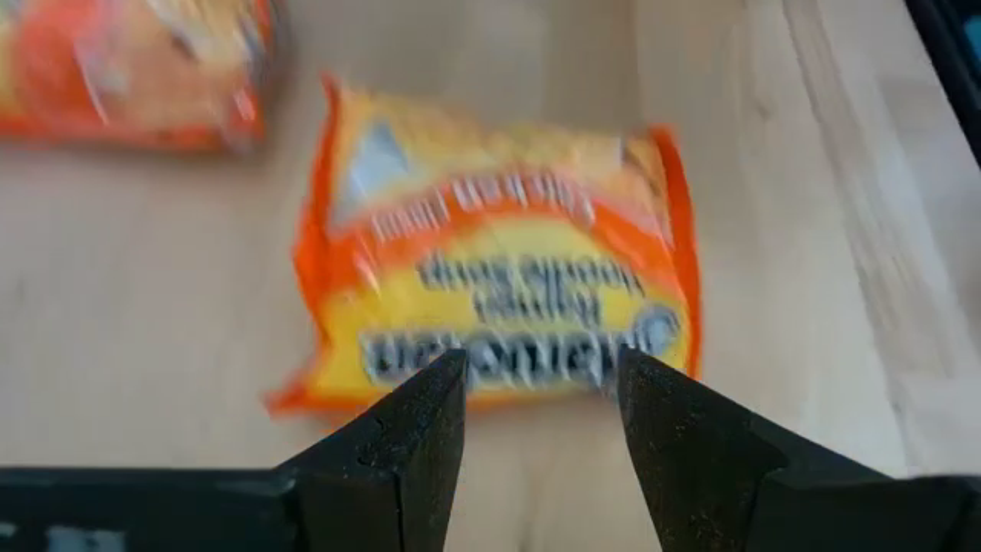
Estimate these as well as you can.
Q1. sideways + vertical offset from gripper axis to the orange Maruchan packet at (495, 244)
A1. Left by 10 millimetres, then up by 15 millimetres.

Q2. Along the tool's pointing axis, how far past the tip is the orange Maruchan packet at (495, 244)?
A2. 44 millimetres.

